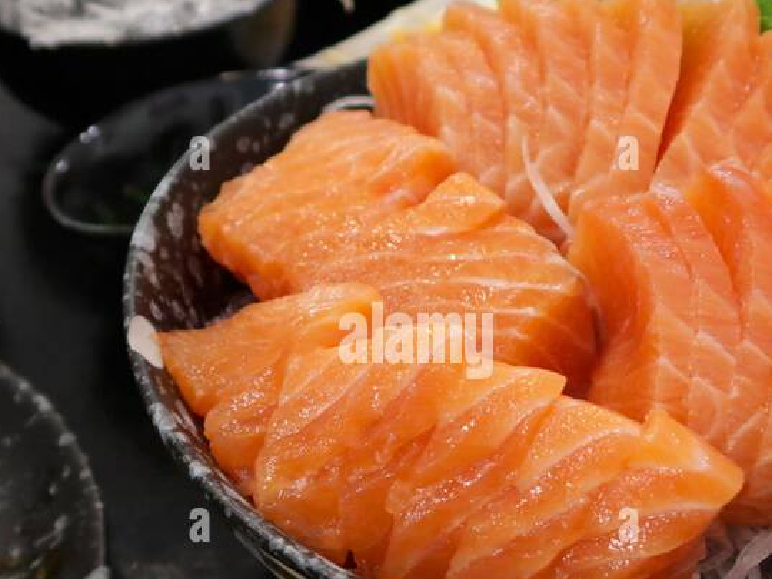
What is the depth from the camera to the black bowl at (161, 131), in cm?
40.5
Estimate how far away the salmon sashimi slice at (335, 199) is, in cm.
29.2
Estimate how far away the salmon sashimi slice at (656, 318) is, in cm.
25.9
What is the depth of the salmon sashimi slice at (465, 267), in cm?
27.1
